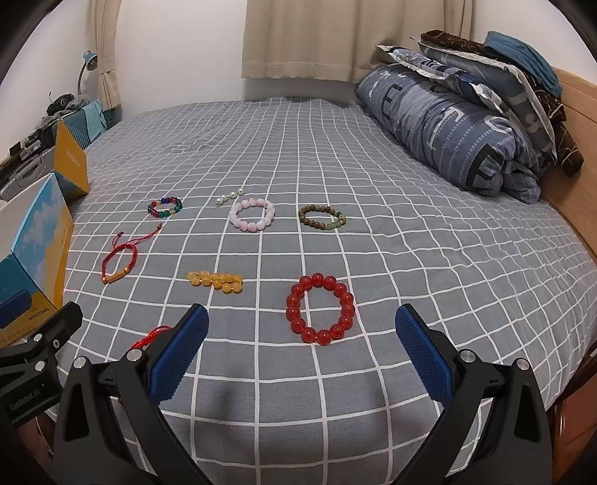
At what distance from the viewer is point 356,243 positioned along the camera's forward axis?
11.59 inches

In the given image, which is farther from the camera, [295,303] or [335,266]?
[335,266]

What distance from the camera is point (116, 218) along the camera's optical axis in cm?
30.2

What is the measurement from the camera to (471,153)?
39.6 cm

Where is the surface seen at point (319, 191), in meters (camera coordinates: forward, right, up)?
(0.395, 0.026, 0.090)

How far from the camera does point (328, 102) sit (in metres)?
1.008

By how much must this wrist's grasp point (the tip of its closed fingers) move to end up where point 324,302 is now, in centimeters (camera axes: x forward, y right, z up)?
(9.8, 1.9, -2.3)

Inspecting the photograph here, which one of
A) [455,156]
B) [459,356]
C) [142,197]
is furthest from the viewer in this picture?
[455,156]

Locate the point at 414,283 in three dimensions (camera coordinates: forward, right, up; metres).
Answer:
(0.245, 0.128, -0.047)

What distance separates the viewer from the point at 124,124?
0.859 m

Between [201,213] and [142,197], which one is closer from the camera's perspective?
[201,213]

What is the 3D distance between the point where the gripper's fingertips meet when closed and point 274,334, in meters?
0.084

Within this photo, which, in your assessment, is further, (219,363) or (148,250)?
(148,250)

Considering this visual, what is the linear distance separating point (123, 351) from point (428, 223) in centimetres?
43.2

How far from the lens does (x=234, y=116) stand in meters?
0.868

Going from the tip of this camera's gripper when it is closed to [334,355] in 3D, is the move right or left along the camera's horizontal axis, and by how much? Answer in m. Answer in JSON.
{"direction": "right", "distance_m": 0.024}

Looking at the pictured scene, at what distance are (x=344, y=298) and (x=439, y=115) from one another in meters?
0.566

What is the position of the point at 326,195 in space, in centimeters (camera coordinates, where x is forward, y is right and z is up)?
(38.4, 3.6, 8.1)

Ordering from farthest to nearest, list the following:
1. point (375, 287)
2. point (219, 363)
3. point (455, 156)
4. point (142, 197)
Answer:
point (455, 156) → point (142, 197) → point (375, 287) → point (219, 363)

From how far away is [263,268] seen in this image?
9.90 inches

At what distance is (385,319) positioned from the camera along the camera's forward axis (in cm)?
20.9

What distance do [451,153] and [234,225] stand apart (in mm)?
526

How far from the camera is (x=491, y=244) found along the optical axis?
0.965 feet

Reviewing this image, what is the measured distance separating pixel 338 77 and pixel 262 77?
0.352 m

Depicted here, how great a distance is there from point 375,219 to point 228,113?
0.912 metres

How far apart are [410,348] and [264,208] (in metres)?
0.294

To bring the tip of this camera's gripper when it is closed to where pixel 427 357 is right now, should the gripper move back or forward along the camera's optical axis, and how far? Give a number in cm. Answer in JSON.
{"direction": "back", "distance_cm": 5.6}
